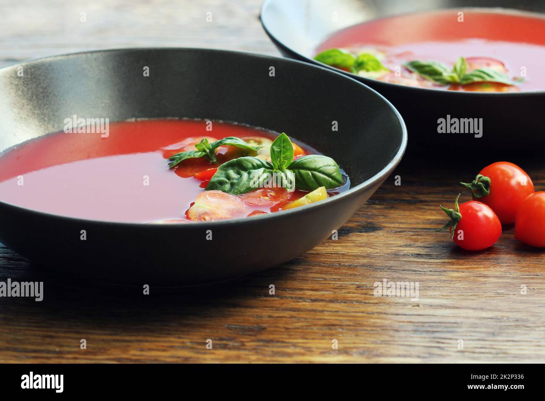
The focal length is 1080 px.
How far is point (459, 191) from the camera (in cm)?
65.1
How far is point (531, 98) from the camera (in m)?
0.619
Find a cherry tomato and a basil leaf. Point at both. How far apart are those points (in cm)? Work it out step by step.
Cherry tomato: pixel (502, 188), depth ~ 61.2 cm
Basil leaf: pixel (241, 175), depth ~ 57.6 cm
Gap in the image plane ~ 14.7 cm
Depth gap = 61.2 - 57.6 = 3.6 cm
Straight-line distance = sqrt(gap in the image plane**2 + depth gap**2) = sqrt(14.7**2 + 3.6**2) = 15.1 cm
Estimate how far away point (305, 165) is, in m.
0.580
